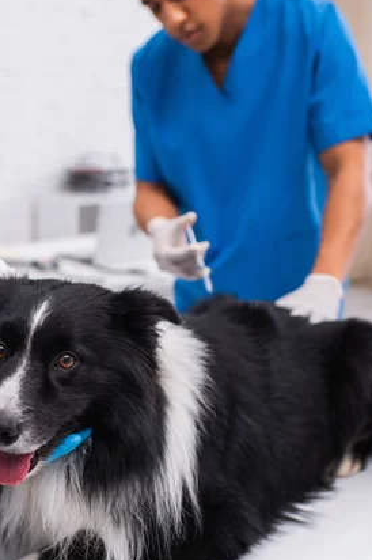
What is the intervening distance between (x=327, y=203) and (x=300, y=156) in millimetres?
151

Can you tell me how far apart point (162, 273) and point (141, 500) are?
1949 mm

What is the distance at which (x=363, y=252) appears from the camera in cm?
634

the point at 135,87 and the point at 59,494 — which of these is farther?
the point at 135,87

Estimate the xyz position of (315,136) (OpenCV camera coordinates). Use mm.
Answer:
(318, -352, 1941)

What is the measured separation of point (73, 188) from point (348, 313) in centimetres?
210

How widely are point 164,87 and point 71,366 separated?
3.68 feet

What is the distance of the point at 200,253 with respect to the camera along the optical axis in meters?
1.85

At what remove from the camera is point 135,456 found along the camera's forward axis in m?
1.19

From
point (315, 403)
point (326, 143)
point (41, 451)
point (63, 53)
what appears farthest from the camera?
point (63, 53)

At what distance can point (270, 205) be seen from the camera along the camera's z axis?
76.8 inches

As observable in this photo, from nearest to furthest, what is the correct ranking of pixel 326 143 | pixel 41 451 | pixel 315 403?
pixel 41 451, pixel 315 403, pixel 326 143

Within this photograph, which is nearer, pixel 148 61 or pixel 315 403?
pixel 315 403

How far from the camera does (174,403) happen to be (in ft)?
4.15

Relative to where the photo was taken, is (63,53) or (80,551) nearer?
(80,551)

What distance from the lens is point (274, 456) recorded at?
1.42 metres

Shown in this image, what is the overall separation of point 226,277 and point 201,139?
361 mm

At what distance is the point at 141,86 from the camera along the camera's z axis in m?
2.10

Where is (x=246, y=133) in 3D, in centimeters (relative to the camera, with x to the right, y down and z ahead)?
(15, -37, 198)

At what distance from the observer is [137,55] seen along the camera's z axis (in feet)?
6.93

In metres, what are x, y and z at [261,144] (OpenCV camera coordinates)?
(0.19, -0.34, 1.97)

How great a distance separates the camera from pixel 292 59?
193 cm

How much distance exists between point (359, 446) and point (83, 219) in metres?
3.79
